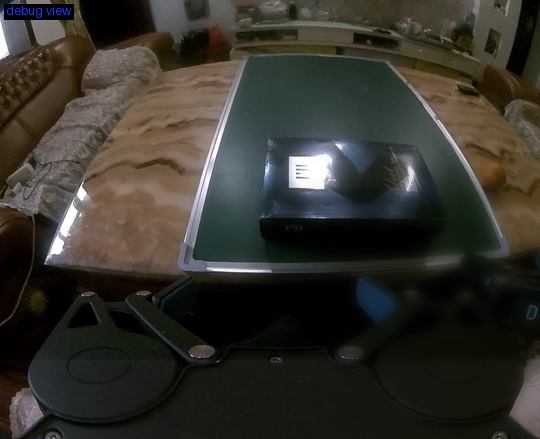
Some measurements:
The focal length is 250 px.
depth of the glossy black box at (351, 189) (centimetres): 33.4
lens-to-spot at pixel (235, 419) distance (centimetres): 3.9
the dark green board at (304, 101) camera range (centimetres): 58.1
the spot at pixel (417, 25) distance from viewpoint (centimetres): 145.1
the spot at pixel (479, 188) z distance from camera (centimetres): 40.0
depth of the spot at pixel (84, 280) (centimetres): 36.7
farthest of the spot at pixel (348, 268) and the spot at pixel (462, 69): spot at pixel (462, 69)
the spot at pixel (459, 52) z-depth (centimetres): 150.8
